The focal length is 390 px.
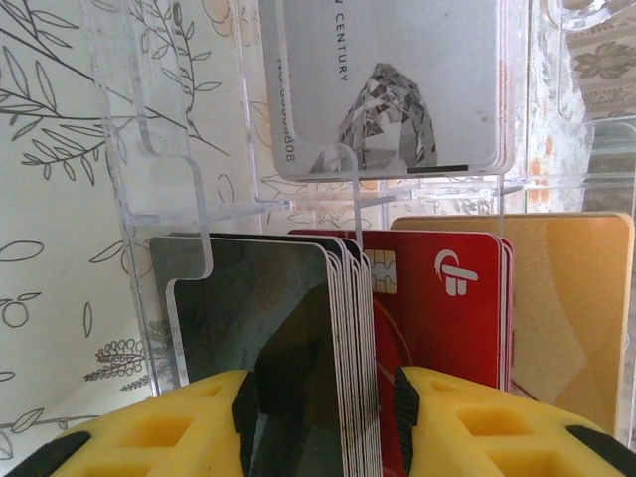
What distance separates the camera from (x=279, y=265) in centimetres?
8.2

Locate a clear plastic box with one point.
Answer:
(149,179)

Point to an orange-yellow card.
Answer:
(576,318)

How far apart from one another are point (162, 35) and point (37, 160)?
0.05m

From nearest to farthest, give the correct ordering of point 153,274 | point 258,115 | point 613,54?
point 153,274
point 258,115
point 613,54

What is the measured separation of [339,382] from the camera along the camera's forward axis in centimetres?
8.1

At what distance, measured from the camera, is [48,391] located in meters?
0.09

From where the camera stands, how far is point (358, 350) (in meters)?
0.09

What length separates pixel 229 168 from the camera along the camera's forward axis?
12.1 centimetres

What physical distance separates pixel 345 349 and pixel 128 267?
0.200ft

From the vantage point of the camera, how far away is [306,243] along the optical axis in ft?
0.26

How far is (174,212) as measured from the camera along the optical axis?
10.9 centimetres

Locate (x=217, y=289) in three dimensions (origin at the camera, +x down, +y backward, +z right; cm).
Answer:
(1.2, -9.4, -2.5)

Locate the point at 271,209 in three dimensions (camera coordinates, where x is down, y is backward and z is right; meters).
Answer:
(-0.010, -0.134, -0.017)

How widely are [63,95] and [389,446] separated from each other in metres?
0.12

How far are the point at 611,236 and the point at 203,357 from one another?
112 mm

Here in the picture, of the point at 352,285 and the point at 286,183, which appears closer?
the point at 352,285

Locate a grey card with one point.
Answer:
(397, 90)

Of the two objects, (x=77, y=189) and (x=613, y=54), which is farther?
(x=613, y=54)

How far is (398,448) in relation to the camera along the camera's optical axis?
99 mm
